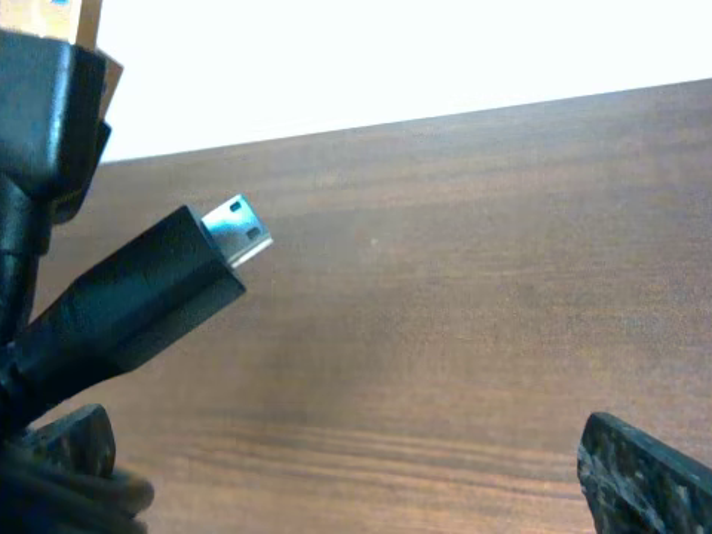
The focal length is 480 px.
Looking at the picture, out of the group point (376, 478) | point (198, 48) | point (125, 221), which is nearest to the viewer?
point (376, 478)

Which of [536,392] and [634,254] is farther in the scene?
[634,254]

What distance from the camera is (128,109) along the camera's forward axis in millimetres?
636

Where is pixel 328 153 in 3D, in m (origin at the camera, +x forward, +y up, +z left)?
(0.593, 0.140, 0.034)

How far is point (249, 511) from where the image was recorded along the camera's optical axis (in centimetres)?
35.5

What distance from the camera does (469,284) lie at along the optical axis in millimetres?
426

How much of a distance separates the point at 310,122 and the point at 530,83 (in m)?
0.265

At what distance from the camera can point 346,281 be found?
46.4cm

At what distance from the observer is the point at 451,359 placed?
38.7 cm

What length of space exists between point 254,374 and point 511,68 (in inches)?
16.39

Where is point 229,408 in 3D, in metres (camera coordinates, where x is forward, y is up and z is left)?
(0.412, -0.122, 0.109)

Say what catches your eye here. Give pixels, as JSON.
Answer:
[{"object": "stiff plug", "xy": [184, 267]}]

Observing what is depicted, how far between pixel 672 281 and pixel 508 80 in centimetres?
28.0

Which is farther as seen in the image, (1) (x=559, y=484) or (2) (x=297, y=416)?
(2) (x=297, y=416)

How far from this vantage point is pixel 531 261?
42.3cm

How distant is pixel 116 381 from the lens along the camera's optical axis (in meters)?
0.462

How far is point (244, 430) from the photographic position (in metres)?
0.396

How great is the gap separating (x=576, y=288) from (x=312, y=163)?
336 mm
